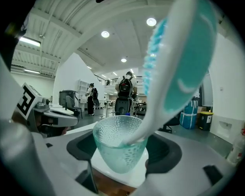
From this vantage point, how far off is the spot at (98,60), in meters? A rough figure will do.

5.9m.

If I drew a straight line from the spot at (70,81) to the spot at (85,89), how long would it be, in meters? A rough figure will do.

Estimated: 1.0m.

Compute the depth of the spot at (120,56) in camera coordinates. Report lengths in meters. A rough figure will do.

Approximately 5.4m.

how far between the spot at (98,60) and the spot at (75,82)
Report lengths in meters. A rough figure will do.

It comes to 4.8m.

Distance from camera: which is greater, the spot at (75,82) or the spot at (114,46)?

The spot at (114,46) is farther.

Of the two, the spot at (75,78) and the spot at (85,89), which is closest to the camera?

The nearer one is the spot at (75,78).

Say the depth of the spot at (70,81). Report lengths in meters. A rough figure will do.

The depth is 2.4m.

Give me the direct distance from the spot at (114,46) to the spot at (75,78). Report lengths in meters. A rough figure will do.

4.2m or so.

